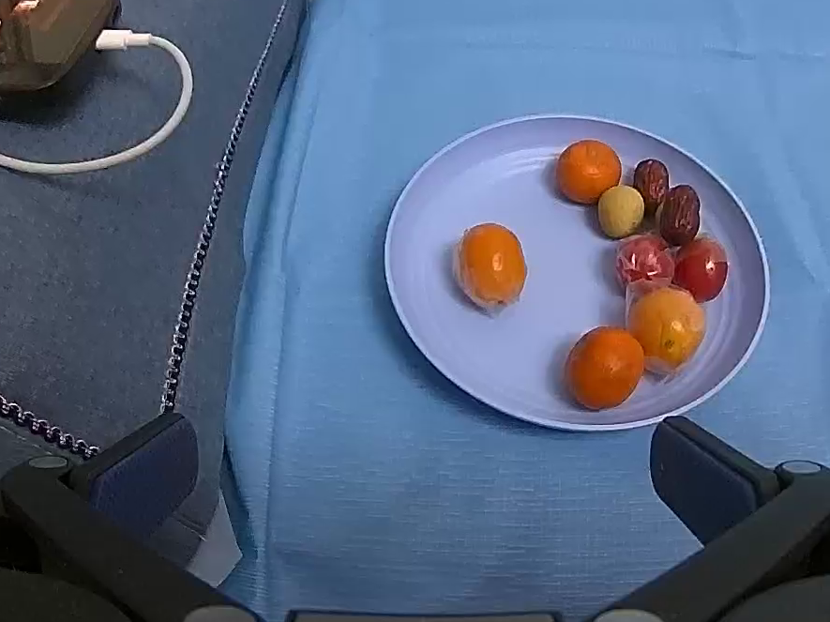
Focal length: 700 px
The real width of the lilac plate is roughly 0.200 metres.
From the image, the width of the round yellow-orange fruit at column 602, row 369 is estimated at 0.039 metres.
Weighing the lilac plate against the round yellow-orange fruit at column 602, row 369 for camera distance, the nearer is the round yellow-orange fruit.
